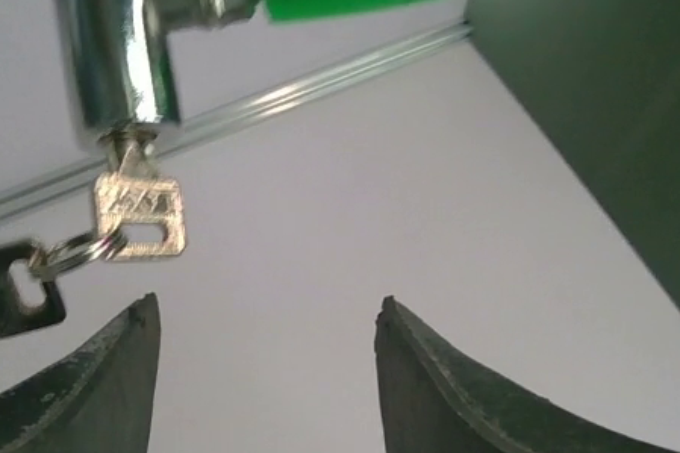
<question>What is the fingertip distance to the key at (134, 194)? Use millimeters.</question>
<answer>45</answer>
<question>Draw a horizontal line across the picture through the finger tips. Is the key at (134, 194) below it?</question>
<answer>no</answer>
